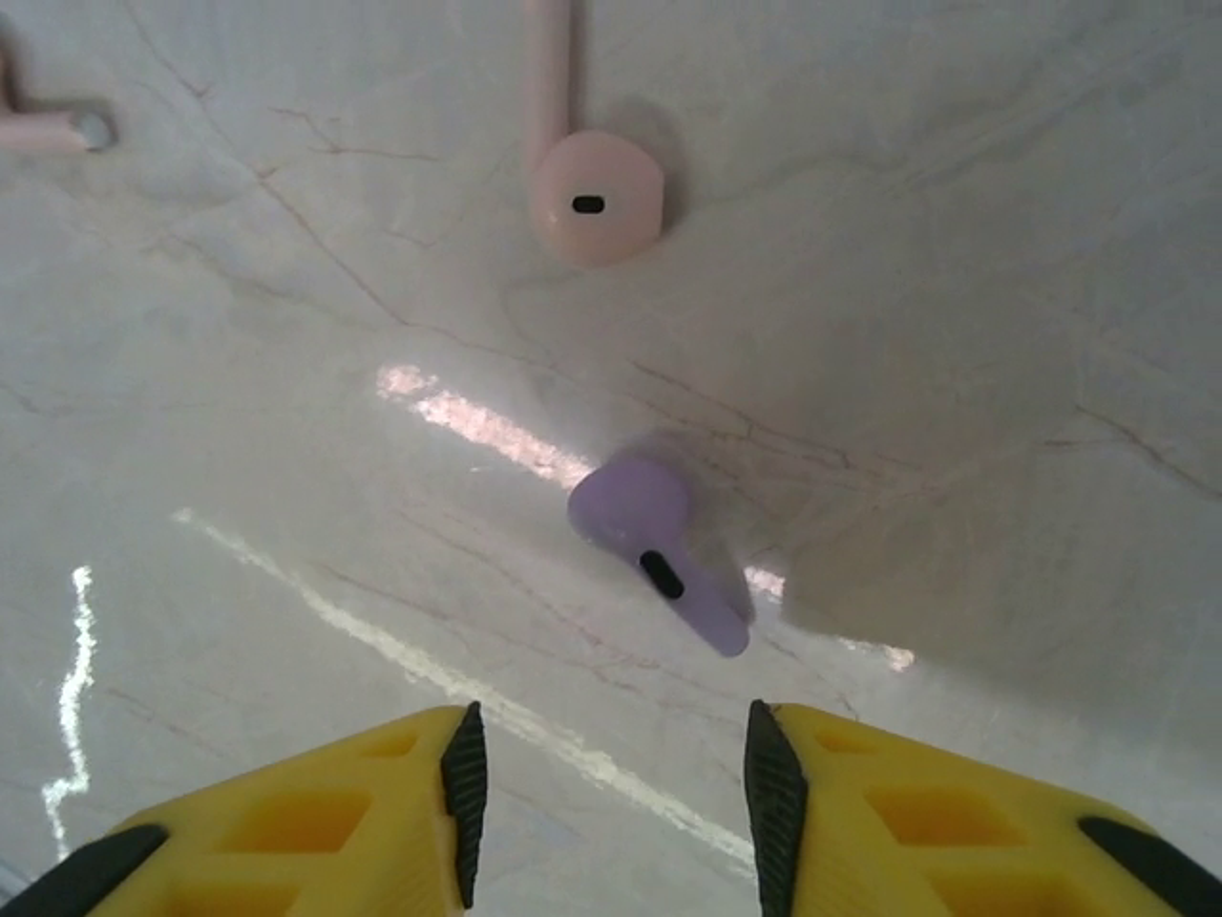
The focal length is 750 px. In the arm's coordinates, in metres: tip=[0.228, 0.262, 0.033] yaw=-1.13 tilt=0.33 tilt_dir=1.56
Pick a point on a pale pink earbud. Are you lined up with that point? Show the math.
Pale pink earbud: pixel (594, 191)
Where the gripper would land: (660, 642)
Error right in the picture: about -0.005 m
Error up in the picture: about 0.064 m
Picture right, in the arm's axes = (cos(yaw), sin(yaw)) = (cos(-1.13), sin(-1.13)) = (0.427, -0.904)
Picture up, in the arm's axes = (-sin(yaw), cos(yaw)) = (0.904, 0.427)
Move = error right * picture right + error up * picture up = -0.005 * (0.427, -0.904) + 0.064 * (0.904, 0.427) = (0.056, 0.032) m
Goal = tip + move = (0.228, 0.262) + (0.056, 0.032) = (0.284, 0.294) m
Distance to move = sqrt(0.056^2 + 0.032^2) = 0.064 m
Lined up (within 0.02 m)? 0.064 >= 0.02, so no
